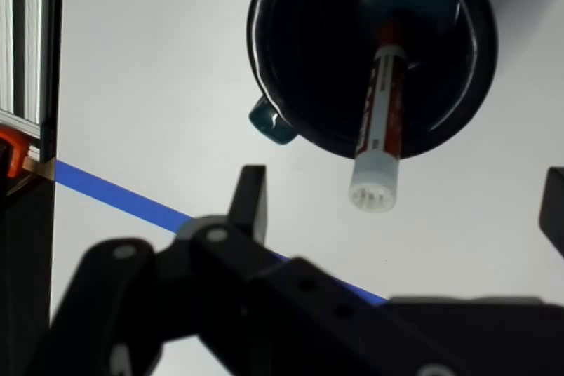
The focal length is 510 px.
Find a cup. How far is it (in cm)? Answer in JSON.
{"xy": [338, 18], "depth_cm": 29.0}
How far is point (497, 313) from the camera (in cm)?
9.3
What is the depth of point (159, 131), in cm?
37.5
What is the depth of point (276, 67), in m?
0.228
